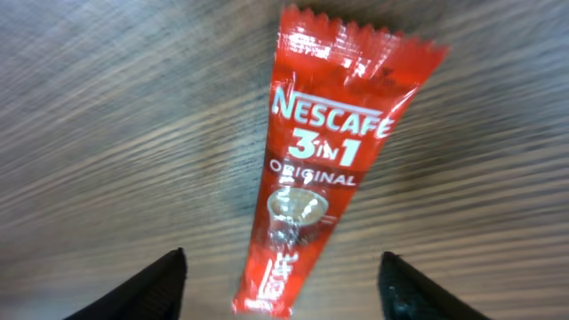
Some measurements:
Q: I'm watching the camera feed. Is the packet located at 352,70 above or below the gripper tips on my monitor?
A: The packet located at 352,70 appears above the gripper tips in the photo.
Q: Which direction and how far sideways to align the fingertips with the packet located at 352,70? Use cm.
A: About 1.6cm to the right, I think.
